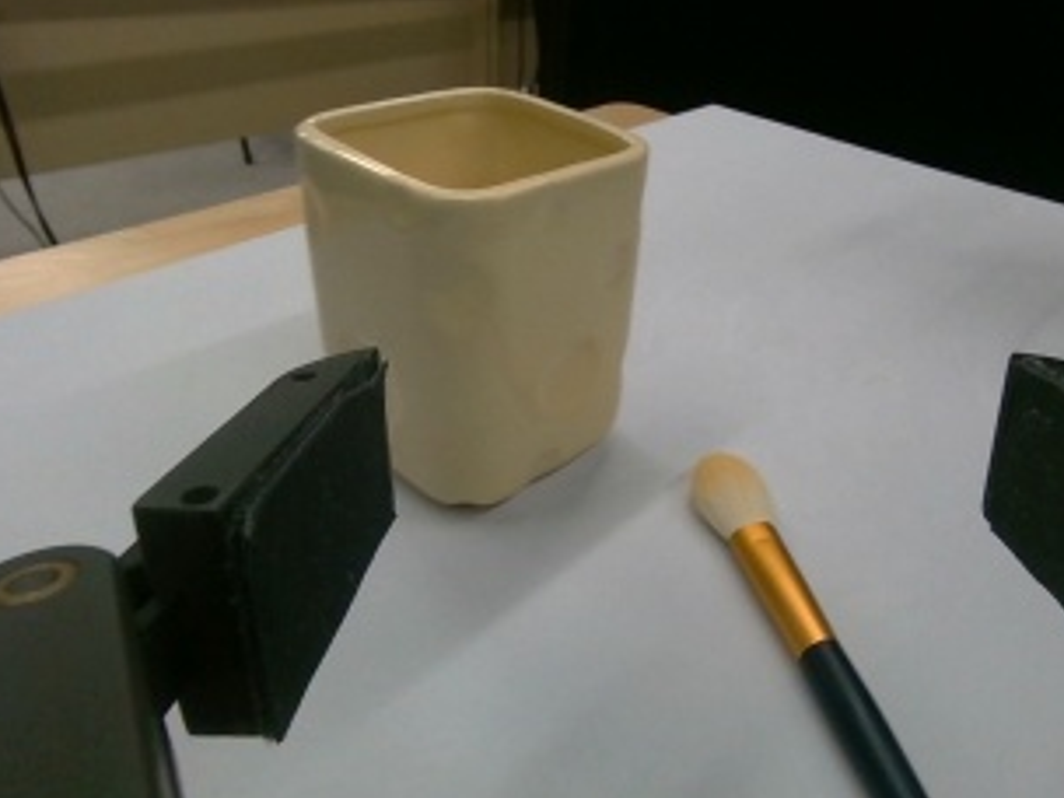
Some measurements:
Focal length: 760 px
Test: the cup width greater than 200 mm? -> No
Can you tell me whether the brush handle at (838, 684) or the makeup brush is closer to the camera? -> The brush handle
